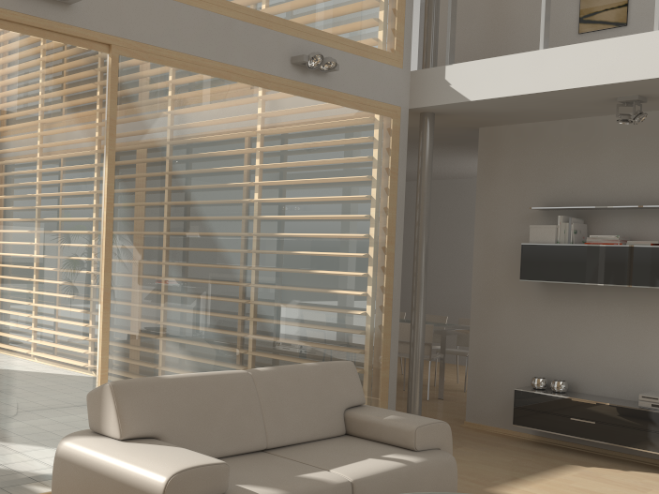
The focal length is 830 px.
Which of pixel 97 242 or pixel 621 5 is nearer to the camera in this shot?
pixel 97 242

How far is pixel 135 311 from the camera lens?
16.1ft

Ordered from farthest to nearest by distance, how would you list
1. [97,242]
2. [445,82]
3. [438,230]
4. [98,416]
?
[438,230], [445,82], [97,242], [98,416]

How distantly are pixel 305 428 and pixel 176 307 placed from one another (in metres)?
1.14

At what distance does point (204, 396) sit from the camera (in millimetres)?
4207

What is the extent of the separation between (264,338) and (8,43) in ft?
8.22

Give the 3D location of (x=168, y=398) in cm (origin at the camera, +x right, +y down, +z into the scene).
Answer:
(-80, 75, 404)

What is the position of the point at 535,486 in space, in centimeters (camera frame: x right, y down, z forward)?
(138, 161, 560)

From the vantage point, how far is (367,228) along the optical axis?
645 cm

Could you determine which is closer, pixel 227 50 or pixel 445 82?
pixel 227 50

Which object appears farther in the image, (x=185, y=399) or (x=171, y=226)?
(x=171, y=226)

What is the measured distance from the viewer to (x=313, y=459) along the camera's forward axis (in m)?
4.29

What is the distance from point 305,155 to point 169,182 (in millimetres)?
1212

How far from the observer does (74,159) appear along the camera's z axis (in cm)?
461

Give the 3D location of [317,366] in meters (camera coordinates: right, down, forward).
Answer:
(-0.07, 0.71, 4.90)

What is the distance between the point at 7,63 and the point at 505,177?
450 centimetres

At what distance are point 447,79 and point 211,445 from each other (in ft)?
12.0

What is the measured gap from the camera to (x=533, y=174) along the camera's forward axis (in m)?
7.24

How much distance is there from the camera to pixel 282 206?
18.9 feet

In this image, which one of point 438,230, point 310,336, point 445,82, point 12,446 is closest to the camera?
point 12,446

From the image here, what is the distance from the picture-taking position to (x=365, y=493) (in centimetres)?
404

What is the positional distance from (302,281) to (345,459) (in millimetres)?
1851

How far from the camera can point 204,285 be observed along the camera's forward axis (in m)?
5.28
